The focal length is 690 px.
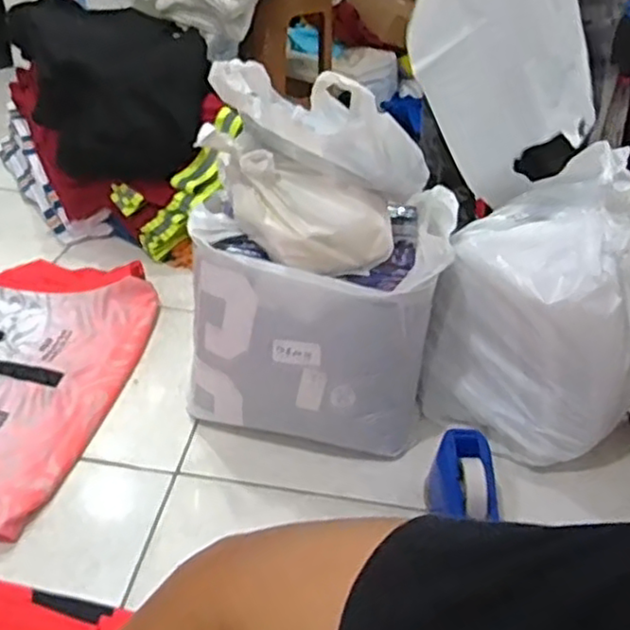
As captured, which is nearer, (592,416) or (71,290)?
(592,416)

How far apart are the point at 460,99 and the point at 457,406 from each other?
518 mm

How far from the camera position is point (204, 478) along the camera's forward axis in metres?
0.925

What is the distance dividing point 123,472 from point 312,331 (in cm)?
32.2

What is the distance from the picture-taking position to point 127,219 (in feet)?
4.472

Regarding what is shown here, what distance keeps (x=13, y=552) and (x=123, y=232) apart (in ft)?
2.408

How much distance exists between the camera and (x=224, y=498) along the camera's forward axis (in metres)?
0.889

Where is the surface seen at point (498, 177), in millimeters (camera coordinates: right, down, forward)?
(323, -242, 1201)

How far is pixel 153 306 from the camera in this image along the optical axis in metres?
1.228

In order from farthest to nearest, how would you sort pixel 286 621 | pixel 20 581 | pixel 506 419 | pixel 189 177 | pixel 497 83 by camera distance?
pixel 189 177
pixel 497 83
pixel 506 419
pixel 20 581
pixel 286 621

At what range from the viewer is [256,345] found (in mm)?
893

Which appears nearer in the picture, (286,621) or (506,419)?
(286,621)

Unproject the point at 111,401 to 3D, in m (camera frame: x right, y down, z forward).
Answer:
(-0.303, 0.129, 1.022)

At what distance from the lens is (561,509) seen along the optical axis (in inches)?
36.07

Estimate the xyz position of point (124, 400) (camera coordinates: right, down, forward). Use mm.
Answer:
(-291, 131, 1051)

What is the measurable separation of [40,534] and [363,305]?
0.478 metres

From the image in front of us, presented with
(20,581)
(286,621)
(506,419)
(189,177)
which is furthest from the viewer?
(189,177)

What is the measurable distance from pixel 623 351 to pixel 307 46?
5.080 feet

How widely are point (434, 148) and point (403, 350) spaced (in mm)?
728

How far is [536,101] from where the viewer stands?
3.725 ft

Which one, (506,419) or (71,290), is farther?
(71,290)

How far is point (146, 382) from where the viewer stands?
1087 millimetres

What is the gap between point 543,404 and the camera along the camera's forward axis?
3.147 feet
